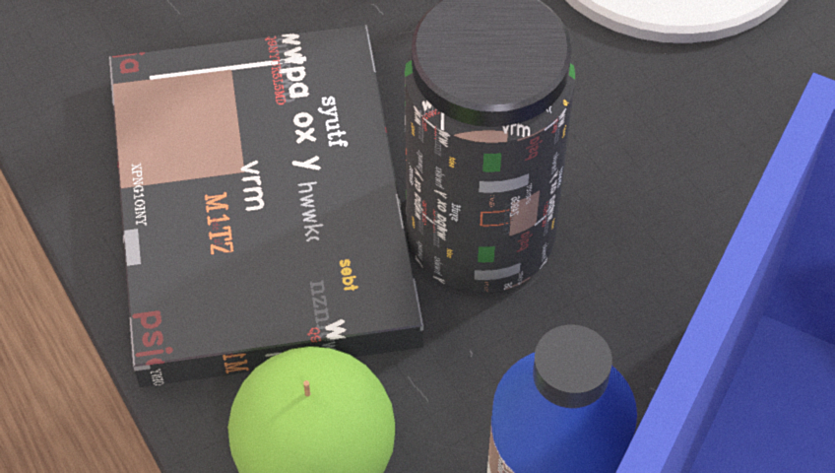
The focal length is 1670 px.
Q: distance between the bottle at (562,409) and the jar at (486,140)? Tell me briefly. About 13.1 cm, straight-line.
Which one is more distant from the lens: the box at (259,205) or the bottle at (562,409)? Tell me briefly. The box is further.
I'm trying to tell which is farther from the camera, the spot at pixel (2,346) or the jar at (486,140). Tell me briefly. The spot at pixel (2,346) is more distant.
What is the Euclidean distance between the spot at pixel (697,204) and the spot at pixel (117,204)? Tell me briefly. Estimated: 29.9 cm.
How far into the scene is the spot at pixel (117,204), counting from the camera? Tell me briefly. Roughly 86.0 cm.
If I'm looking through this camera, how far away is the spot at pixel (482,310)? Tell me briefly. Depth: 82.5 cm.
